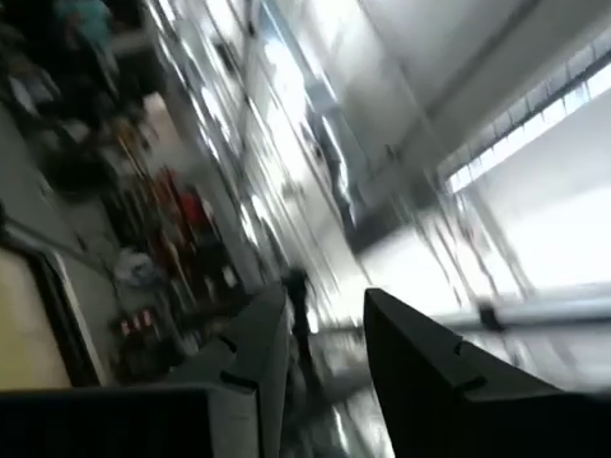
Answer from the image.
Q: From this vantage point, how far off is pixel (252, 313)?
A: 0.087 meters.
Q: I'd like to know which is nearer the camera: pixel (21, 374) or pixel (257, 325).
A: Pixel (257, 325).
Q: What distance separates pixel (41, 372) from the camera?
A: 0.436 meters.
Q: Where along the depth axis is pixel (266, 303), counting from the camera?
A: 0.093 meters.
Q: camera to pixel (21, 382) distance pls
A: 0.394 meters.
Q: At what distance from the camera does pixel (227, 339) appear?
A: 0.075 meters.
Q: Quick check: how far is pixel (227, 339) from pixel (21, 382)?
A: 0.437 meters.
